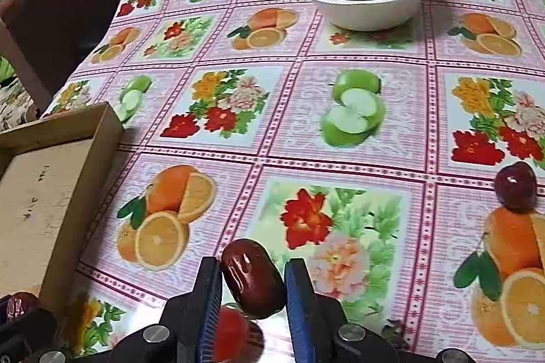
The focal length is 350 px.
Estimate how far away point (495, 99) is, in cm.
21.8
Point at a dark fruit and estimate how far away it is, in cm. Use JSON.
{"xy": [514, 183], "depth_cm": 16.0}
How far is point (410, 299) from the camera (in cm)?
16.4
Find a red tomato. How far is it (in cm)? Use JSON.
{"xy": [233, 331], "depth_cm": 16.3}
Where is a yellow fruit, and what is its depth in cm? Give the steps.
Position in the image: (161, 239)
Endpoints: (142, 265), (177, 217)
Apparent size = √((177 - 142)² + (265 - 217)²) = 59 px
Actual size ≈ 4.3 cm
Distance from the camera = focal length × actual size / apparent size = 350 × 4.3 / 59 = 25.5 cm
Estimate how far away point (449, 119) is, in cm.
22.3
